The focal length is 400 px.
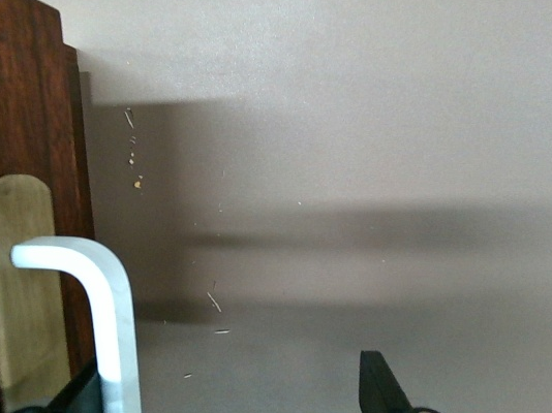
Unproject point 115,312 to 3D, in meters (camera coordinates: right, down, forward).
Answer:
(-0.050, 0.033, 0.124)

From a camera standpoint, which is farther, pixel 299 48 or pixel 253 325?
pixel 253 325

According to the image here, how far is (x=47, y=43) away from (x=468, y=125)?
23.9 centimetres

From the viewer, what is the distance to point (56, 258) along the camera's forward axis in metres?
0.13

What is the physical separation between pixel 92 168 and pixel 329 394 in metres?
0.24

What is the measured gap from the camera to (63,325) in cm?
15.4

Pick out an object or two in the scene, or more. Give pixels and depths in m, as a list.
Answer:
- white handle (117,312): 0.125 m

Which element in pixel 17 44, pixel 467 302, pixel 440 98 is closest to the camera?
pixel 17 44

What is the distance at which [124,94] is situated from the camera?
0.28 m

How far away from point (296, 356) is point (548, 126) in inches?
9.04

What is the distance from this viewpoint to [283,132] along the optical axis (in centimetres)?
27.1

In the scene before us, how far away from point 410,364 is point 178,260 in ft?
0.61

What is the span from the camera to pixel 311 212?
0.28m

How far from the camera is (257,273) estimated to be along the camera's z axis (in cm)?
29.1

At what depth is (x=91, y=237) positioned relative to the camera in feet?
0.96

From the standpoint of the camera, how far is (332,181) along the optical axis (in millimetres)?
273

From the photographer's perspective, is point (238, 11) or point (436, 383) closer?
point (238, 11)

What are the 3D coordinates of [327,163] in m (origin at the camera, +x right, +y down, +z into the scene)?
(0.034, -0.029, 0.272)
